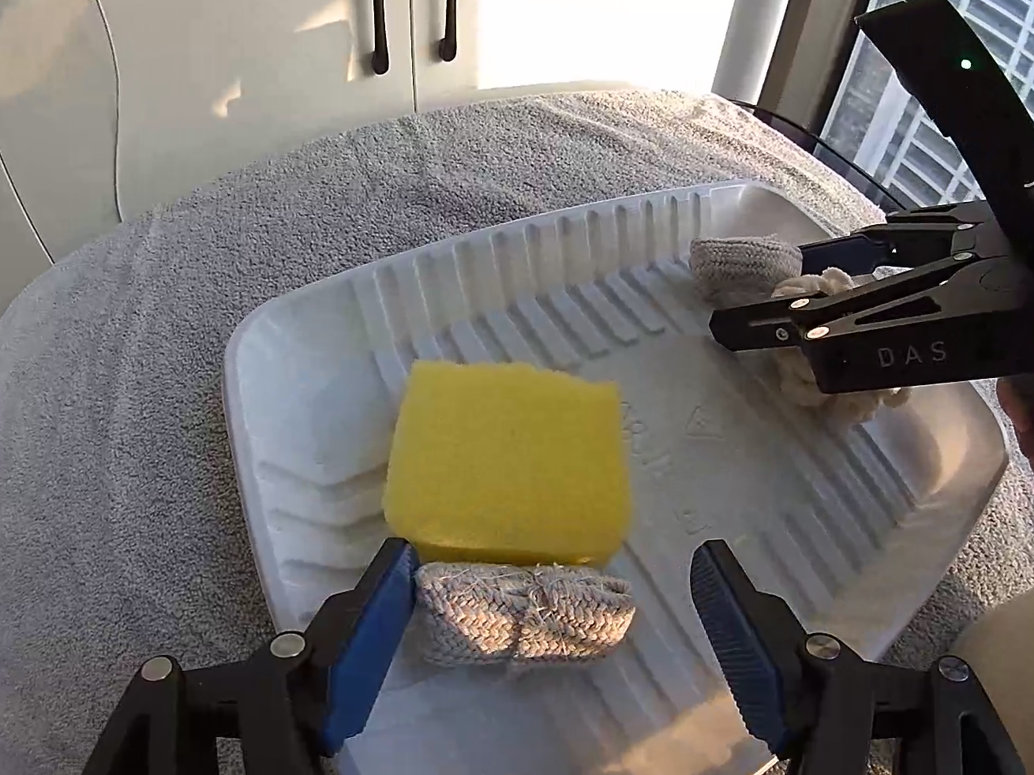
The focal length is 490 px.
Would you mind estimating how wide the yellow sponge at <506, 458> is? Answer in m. 0.065
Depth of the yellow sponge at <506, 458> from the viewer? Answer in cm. 12.9
